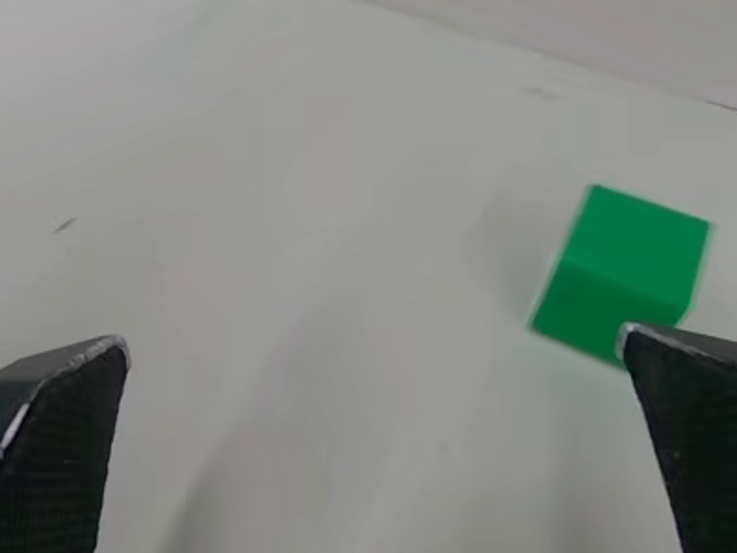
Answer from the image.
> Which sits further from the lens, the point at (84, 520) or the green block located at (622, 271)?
The more distant is the green block located at (622, 271).
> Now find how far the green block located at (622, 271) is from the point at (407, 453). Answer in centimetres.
Roughly 5.8 cm.
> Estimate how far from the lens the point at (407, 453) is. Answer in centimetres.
Looks like 14.9 cm.
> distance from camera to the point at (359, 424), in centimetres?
That's 15.3 cm.
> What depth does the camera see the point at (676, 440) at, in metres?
Depth: 0.093 m.
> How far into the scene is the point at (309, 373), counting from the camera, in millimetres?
Its depth is about 161 mm.
